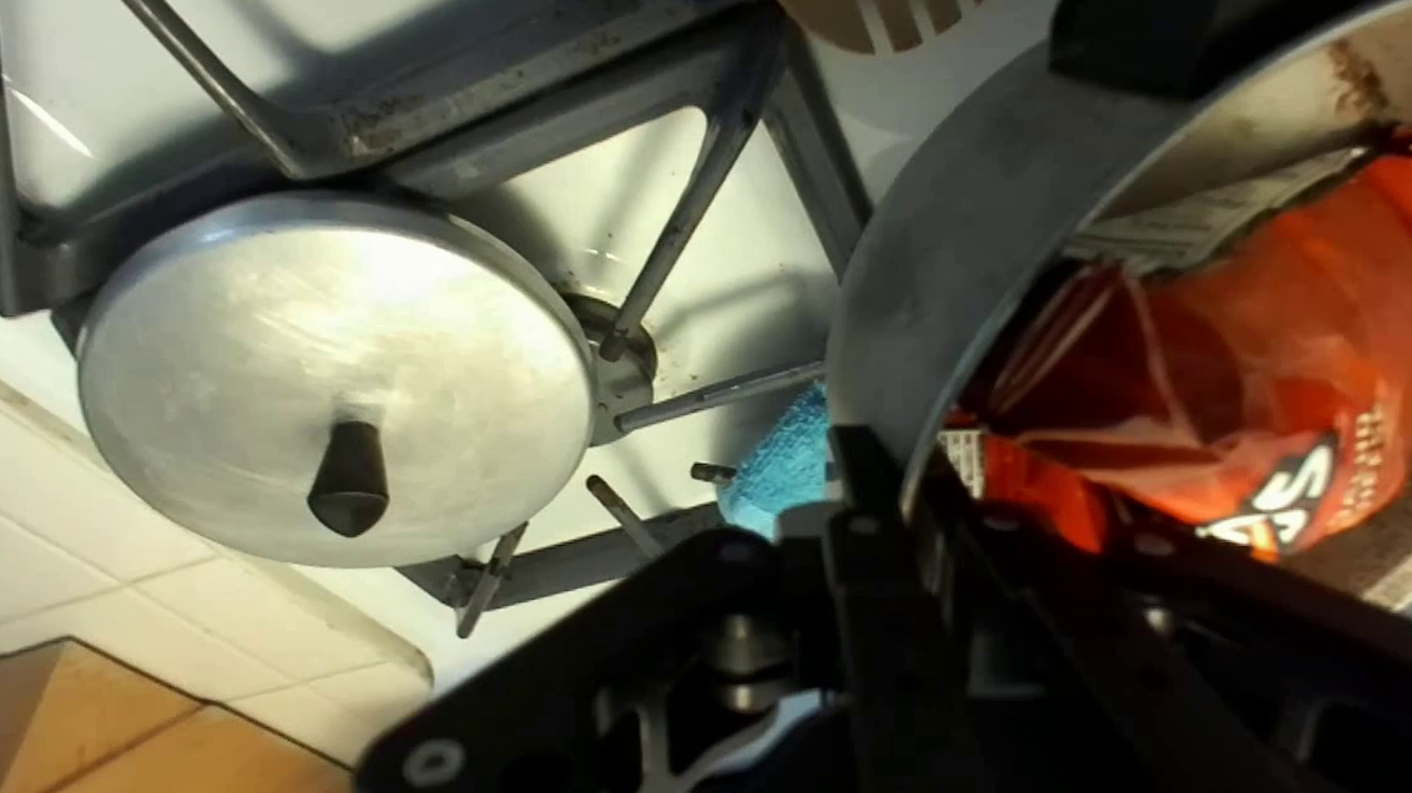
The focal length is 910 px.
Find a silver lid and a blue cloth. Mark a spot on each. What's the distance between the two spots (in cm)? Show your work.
Silver lid: at (290, 380), depth ≈ 26.7 cm
Blue cloth: at (790, 460), depth ≈ 30.8 cm
Gap in the image plane ≈ 15.1 cm
Depth gap = 30.8 - 26.7 = 4.1 cm
Straight-line distance = √(gap in the image plane² + depth gap²) = √(15.1² + 4.1²) = 15.6 cm
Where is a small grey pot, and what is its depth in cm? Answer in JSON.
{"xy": [964, 243], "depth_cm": 14.0}
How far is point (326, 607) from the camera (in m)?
0.441
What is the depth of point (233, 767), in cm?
49.3
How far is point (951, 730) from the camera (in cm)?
8.0
